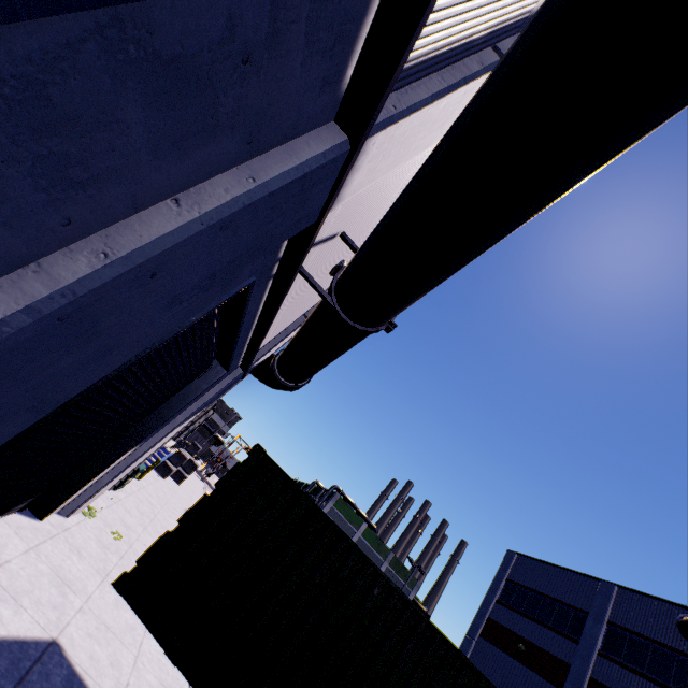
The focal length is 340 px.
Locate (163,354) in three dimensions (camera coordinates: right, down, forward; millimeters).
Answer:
(-2589, 147, 4945)

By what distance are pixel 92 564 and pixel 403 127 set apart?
920 cm

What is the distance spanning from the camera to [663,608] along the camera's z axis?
64.7 ft

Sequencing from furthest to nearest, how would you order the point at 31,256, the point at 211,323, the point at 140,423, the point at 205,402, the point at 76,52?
the point at 205,402
the point at 140,423
the point at 211,323
the point at 31,256
the point at 76,52

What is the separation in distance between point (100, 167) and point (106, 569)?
883 cm

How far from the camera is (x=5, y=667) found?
3721mm

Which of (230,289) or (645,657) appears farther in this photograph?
(645,657)

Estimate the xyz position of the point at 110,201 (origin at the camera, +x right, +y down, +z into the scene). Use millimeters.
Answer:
(-1091, -664, 1604)

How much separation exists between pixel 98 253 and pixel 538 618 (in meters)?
33.5

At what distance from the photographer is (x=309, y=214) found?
3.04 meters

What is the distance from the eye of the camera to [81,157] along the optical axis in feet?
4.36

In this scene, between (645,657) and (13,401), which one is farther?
(645,657)

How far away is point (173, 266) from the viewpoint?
205 centimetres

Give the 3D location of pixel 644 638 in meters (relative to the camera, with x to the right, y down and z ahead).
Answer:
(16.88, 16.52, 19.33)

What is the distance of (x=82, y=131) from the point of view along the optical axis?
4.11 feet

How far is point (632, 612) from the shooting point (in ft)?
67.7

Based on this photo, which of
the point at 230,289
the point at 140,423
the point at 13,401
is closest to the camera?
the point at 13,401

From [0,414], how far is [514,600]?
34691 millimetres

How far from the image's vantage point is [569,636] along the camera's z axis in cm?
2194

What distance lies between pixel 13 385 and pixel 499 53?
5.12 m

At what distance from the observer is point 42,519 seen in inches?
255

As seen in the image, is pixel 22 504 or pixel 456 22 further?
pixel 22 504

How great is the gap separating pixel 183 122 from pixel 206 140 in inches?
7.9
